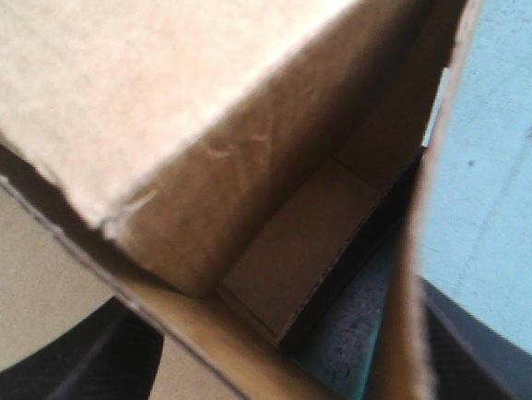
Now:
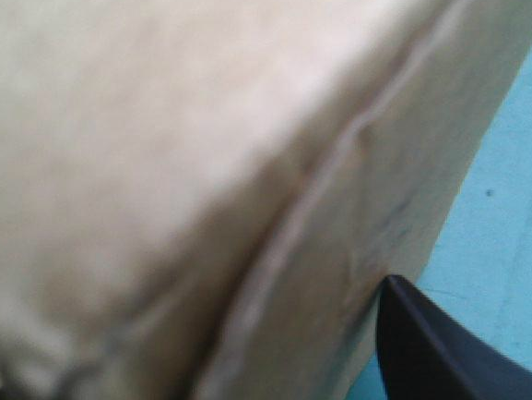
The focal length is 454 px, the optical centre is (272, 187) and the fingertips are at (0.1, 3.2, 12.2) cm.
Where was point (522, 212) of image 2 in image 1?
[498, 182]
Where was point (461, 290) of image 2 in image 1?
[434, 244]
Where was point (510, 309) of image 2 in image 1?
[474, 264]
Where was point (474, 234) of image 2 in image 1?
[453, 197]
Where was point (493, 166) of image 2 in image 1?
[478, 140]
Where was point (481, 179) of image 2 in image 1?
[466, 150]
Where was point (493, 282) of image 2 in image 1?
[463, 240]
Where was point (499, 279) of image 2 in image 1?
[468, 238]
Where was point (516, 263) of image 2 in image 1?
[486, 226]
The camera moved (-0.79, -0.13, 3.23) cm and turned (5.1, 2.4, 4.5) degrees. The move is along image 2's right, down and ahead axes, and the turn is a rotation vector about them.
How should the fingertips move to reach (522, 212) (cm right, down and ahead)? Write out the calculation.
Match in image 1: (498, 182)
Lens distortion: small
With the camera's turn undone = (498, 182) rotated by (-5.1, -2.4, -4.5) degrees = (476, 205)
Disparity in x = 476 - 522 = -46 px
Pixels from centre = 476 - 272 = 204 px
Depth = (focal length * move right - pixels from centre * move ahead) / disparity = (454 * (-0.79) - 204 * 3.23) / (-46) = (-358.66 - 658.92) / (-46) = -1017.58 / (-46) = 22.1 cm
Right of the camera = (x - centre x) * depth / focal length = (522 - 272) * 22.1 / 454 = 12.2 cm
Down from the camera = (y - centre y) * depth / focal length = (212 - 187) * 22.1 / 454 = 1.2 cm
Offset = (right, down, depth) - fingertips = (12.2, 1.2, 22.1) - (0.1, 3.2, 12.2) = (12.1, -2.0, 9.9) cm
Is that point where the fingertips would close? no
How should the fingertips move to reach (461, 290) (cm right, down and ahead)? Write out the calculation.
Match in image 1: (434, 244)
Lens distortion: small
With the camera's turn undone = (434, 244) rotated by (-5.1, -2.4, -4.5) degrees = (420, 272)
Disparity in x = 420 - 461 = -41 px
Pixels from centre = 420 - 272 = 148 px
Depth = (focal length * move right - pixels from centre * move ahead) / disparity = (454 * (-0.79) - 148 * 3.23) / (-41) = (-358.66 - 478.04) / (-41) = -836.7 / (-41) = 20.4 cm
Right of the camera = (x - centre x) * depth / focal length = (461 - 272) * 20.4 / 454 = 8.5 cm
Down from the camera = (y - centre y) * depth / focal length = (290 - 187) * 20.4 / 454 = 4.6 cm
Offset = (right, down, depth) - fingertips = (8.5, 4.6, 20.4) - (0.1, 3.2, 12.2) = (8.4, 1.4, 8.2) cm
Is that point where the fingertips would close? no
